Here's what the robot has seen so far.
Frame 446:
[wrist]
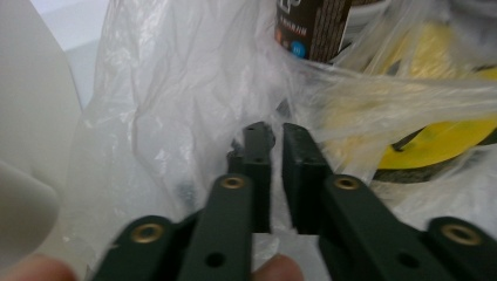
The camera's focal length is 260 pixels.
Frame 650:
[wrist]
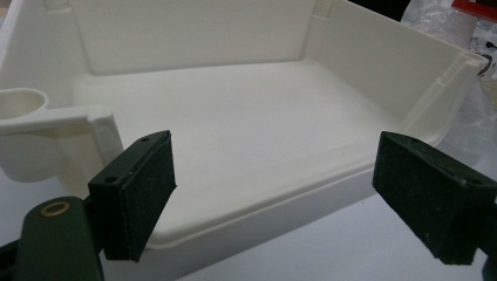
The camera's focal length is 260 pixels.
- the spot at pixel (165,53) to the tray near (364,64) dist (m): 0.211
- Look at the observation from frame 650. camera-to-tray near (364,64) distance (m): 0.276
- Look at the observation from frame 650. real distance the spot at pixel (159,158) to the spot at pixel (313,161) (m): 0.139
